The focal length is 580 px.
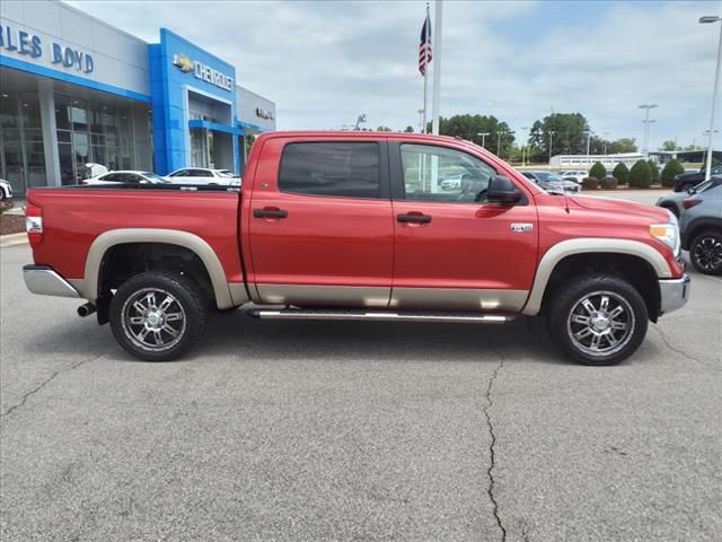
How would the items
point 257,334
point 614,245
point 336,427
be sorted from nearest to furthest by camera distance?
point 336,427 < point 614,245 < point 257,334

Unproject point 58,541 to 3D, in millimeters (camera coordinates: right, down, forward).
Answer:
(-1367, 1219, 2605)

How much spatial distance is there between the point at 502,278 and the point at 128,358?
3.37 m

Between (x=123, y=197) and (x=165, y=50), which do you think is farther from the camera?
(x=165, y=50)

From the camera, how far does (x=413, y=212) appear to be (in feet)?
15.5

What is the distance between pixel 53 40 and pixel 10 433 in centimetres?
2564

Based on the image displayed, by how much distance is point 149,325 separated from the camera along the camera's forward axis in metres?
5.00

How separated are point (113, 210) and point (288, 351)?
6.37 ft

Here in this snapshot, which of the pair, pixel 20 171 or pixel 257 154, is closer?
pixel 257 154

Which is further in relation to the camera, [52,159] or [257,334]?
[52,159]

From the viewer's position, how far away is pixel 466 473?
3.16 m

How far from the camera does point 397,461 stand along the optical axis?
10.8 ft

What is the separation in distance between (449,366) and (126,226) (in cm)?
296

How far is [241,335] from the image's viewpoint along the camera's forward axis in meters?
5.86

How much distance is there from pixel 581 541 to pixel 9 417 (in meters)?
3.64

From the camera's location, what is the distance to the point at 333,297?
4.93 metres

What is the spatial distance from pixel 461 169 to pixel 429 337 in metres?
1.77

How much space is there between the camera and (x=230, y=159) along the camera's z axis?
4753cm

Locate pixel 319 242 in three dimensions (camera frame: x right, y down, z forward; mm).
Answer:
(-340, -237, 4766)

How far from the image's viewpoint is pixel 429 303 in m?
4.90

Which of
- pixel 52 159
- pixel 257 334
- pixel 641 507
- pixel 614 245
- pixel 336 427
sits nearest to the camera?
pixel 641 507

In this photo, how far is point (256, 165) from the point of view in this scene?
194 inches

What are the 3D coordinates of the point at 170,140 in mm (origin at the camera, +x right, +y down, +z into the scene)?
(-11038, -7566, 33531)
